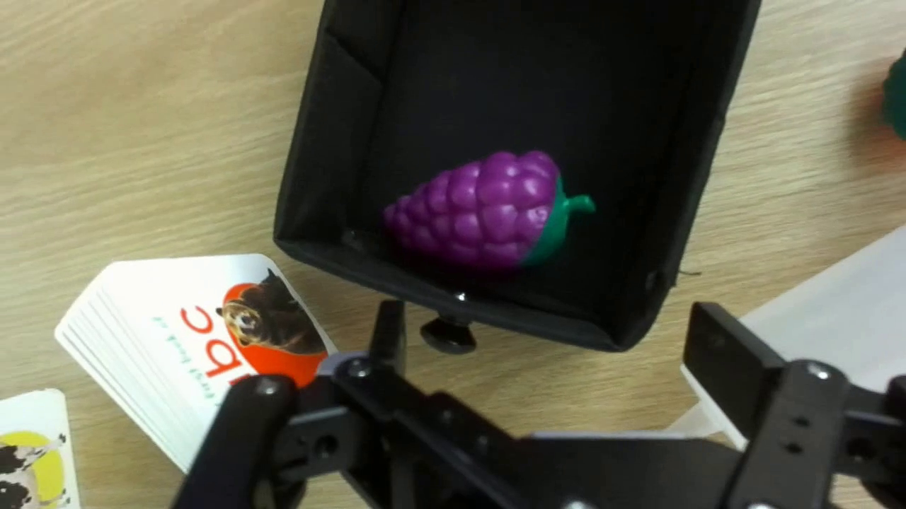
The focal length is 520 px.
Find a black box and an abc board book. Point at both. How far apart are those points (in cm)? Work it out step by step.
Black box: pixel (699, 155), depth ≈ 16.0 cm
Abc board book: pixel (176, 319), depth ≈ 17.6 cm
Offset in the image plane ≈ 17.7 cm
Depth offset = 17.6 − 16.0 = 1.6 cm
Straight-line distance = √(offset in the image plane² + depth offset²) = √(17.7² + 1.6²) = 17.8 cm
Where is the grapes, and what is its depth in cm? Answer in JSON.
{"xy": [481, 212], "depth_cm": 19.4}
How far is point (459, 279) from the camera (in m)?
0.223
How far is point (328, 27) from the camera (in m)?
0.188
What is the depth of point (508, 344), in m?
0.237
